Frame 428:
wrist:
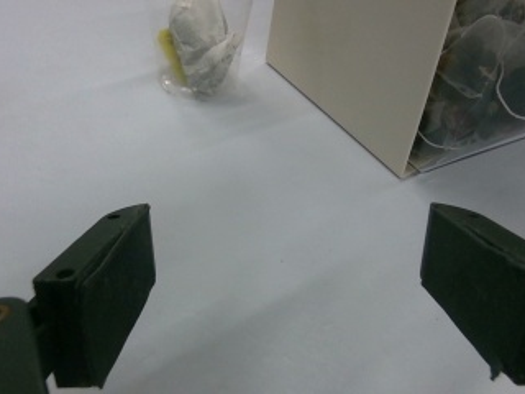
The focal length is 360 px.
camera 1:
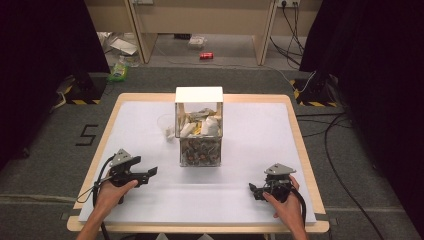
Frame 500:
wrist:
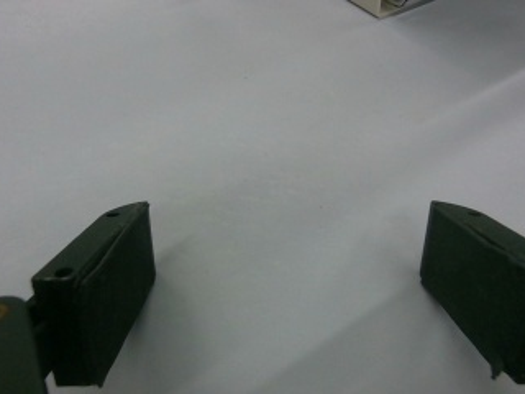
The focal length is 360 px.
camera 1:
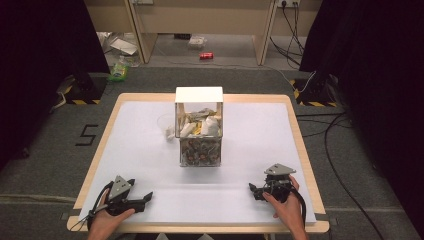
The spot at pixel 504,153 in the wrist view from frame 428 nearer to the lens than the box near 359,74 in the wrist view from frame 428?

No

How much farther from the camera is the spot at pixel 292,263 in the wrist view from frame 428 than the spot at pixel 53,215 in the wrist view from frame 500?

3.9 cm

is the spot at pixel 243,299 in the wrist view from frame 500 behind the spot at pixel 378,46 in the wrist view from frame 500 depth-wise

No

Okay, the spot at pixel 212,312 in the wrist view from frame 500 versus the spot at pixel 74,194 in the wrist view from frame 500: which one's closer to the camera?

The spot at pixel 212,312 in the wrist view from frame 500

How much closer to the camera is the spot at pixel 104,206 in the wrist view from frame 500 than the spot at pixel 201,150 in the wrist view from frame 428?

7.1 cm

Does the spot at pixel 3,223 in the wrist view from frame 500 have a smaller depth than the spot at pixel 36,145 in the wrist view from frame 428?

Yes

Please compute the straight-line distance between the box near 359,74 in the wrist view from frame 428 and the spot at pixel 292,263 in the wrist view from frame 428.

10.7 cm

